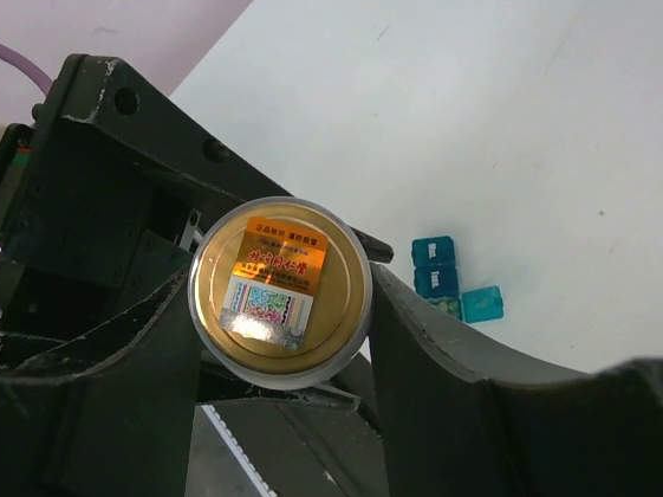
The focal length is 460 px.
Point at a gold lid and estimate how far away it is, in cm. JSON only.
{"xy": [338, 315], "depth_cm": 11.0}
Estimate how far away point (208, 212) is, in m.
0.18
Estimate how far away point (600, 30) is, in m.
0.47
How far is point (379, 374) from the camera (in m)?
0.11
